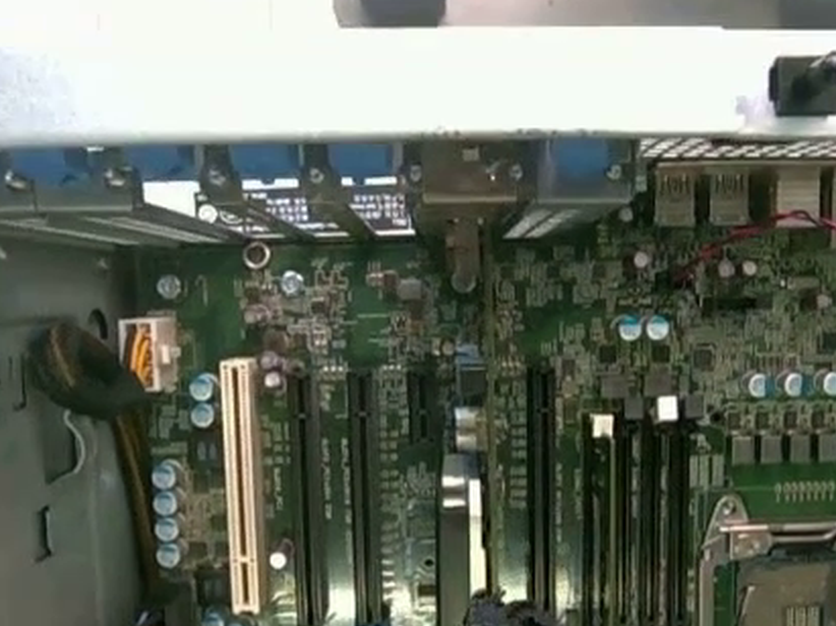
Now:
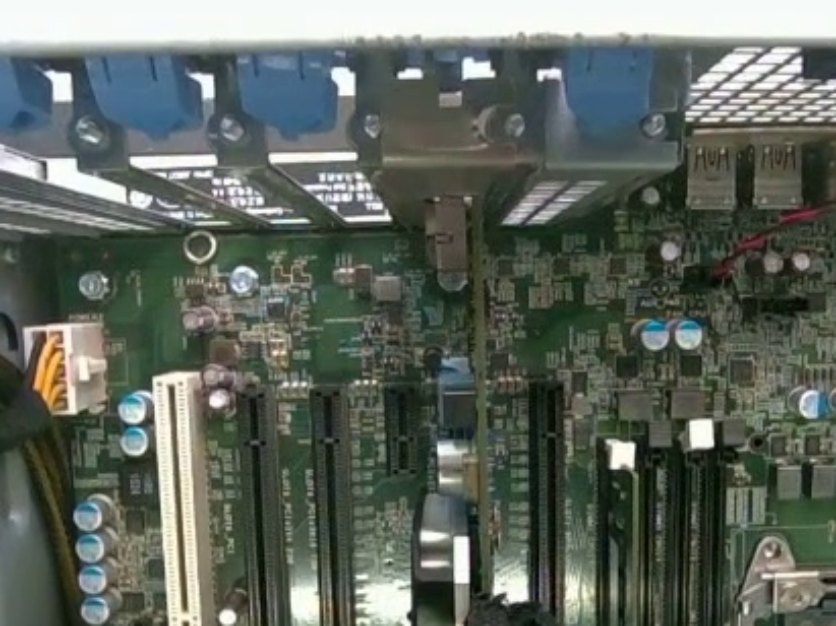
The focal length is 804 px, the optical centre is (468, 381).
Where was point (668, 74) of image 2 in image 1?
[619, 142]
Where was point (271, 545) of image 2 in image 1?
[314, 502]
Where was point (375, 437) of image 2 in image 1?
[399, 413]
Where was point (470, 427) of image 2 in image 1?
[482, 395]
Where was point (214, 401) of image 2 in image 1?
[268, 381]
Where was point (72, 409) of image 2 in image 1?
[156, 387]
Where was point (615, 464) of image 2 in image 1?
[597, 433]
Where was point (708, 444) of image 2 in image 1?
[673, 417]
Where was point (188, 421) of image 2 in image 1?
[247, 398]
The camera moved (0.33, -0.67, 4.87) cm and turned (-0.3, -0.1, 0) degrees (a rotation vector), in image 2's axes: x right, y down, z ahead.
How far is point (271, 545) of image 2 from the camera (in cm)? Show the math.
In image 1: (314, 502)
Lens distortion: small
With the camera's turn undone = (314, 502) rotated by (0.3, 0.1, 0) degrees = (316, 498)
Shift in y = 498 - 545 = -47 px
Pixels from centre = 498 - 381 = 117 px
Depth = (focal length · move down - pixels from centre · move ahead) / shift = (804 · (-0.67) - 117 · 4.87) / (-47) = (-538.68 - 569.79) / (-47) = -1108.47 / (-47) = 23.6 cm
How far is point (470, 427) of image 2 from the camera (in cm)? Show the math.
In image 1: (482, 395)
Lens distortion: small
With the camera's turn undone = (482, 395) rotated by (0.3, 0.1, 0) degrees = (483, 391)
Shift in y = 391 - 427 = -36 px
Pixels from centre = 391 - 381 = 10 px
Depth = (focal length · move down - pixels from centre · move ahead) / shift = (804 · (-0.67) - 10 · 4.87) / (-36) = (-538.68 - 48.7) / (-36) = -587.38 / (-36) = 16.3 cm
